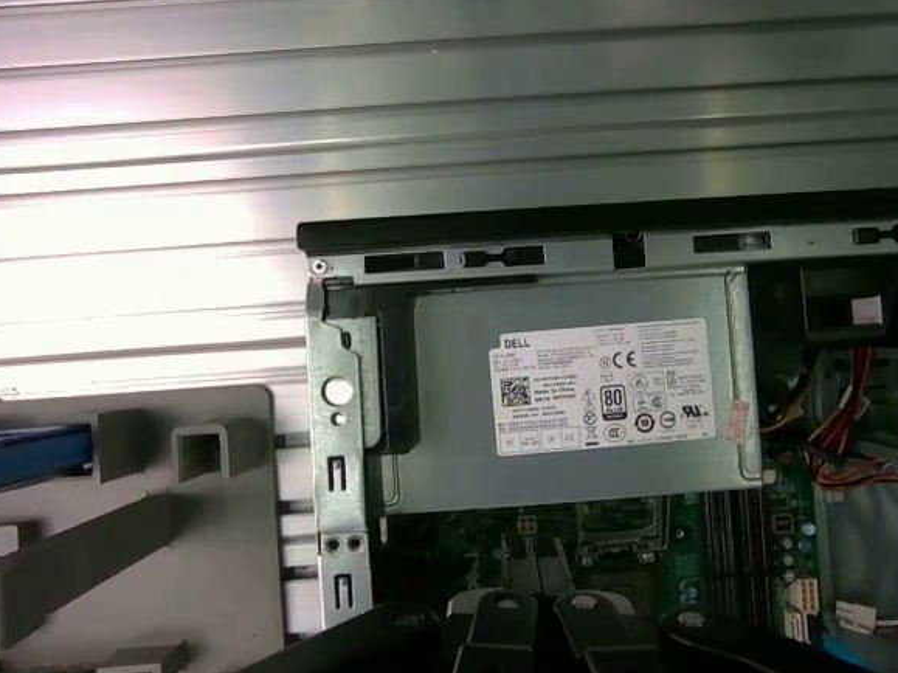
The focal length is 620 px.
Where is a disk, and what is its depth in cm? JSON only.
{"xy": [31, 458], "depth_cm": 28.5}
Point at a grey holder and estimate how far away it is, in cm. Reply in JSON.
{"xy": [165, 557], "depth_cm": 36.1}
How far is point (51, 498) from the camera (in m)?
0.359
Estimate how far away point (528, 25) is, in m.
0.384
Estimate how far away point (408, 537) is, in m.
0.347
